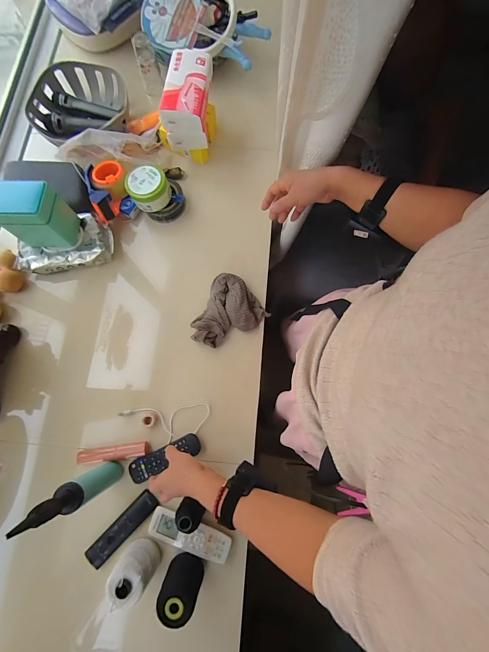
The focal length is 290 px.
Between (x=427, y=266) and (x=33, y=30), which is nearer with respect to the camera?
(x=427, y=266)

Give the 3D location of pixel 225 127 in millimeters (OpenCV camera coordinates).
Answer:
(-53, -544, 791)

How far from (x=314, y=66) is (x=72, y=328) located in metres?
1.172

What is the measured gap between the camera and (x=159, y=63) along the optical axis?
0.790 meters

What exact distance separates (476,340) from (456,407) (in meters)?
0.047

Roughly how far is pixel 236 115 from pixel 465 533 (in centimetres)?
96.7

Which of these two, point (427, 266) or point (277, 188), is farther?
point (277, 188)

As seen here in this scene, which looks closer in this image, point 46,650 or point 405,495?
point 405,495

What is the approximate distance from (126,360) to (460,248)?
1.629 meters

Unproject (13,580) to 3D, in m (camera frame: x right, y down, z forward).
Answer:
(-0.678, 0.745, 0.846)

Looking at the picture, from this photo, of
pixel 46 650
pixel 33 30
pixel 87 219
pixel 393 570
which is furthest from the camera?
pixel 33 30

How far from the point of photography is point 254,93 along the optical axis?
0.827m

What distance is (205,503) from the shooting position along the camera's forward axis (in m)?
0.419

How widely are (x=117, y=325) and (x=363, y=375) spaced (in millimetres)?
1597

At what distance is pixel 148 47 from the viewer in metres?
0.745

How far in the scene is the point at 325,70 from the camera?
0.396m

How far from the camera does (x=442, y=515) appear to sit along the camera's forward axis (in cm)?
16.9

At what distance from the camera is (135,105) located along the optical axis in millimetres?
848

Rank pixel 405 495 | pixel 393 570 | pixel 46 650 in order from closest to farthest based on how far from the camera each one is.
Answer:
pixel 405 495 < pixel 393 570 < pixel 46 650

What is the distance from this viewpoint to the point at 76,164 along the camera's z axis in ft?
2.350

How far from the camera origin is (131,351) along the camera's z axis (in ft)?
5.584

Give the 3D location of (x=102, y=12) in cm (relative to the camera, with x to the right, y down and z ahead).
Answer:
(-38.7, -85.2, 78.5)

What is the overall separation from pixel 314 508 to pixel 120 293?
153.4cm
